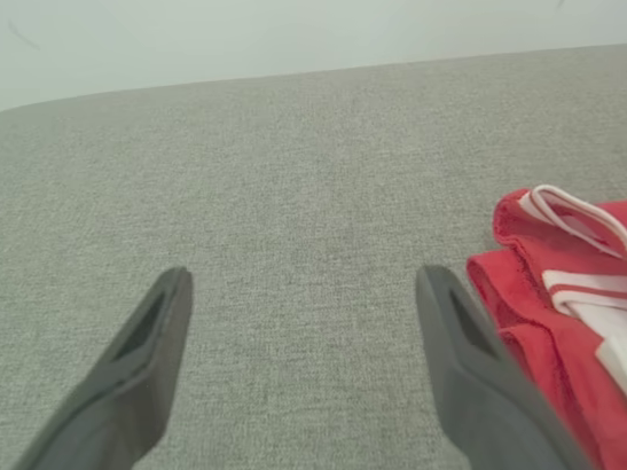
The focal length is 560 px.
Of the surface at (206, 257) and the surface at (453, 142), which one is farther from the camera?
The surface at (453, 142).
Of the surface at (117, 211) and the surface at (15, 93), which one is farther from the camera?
The surface at (15, 93).
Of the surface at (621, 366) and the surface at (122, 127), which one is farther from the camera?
The surface at (122, 127).
